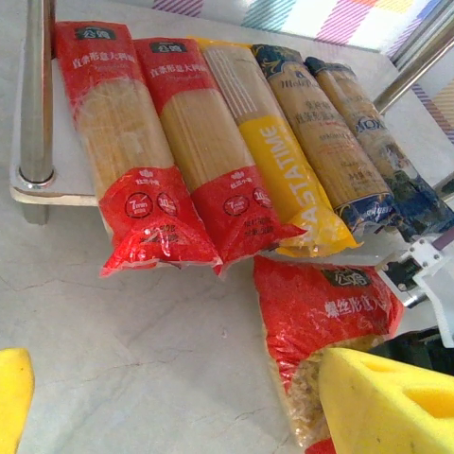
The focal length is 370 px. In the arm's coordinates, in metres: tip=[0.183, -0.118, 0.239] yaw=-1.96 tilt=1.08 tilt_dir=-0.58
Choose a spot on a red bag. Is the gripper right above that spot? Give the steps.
Red bag: at (321, 311)
Where the gripper would land: (75, 441)
Error right in the picture ≈ 0.199 m
Error up in the picture ≈ 0.101 m
Picture right, in the arm's axes = (cos(yaw), sin(yaw)) = (cos(-1.96), sin(-1.96)) = (-0.379, -0.925)
Picture up, in the arm's axes = (-sin(yaw), cos(yaw)) = (0.925, -0.379)
Move = error right × picture right + error up × picture up = 0.199 × (-0.379, -0.925) + 0.101 × (0.925, -0.379) = (0.018, -0.222) m
Target = tip + move = (0.183, -0.118) + (0.018, -0.222) = (0.201, -0.340) m
Length of the move = √(0.018² + (-0.222)²) = 0.223 m
Lined up (within 0.02 m)? 0.223 ≥ 0.02, so no
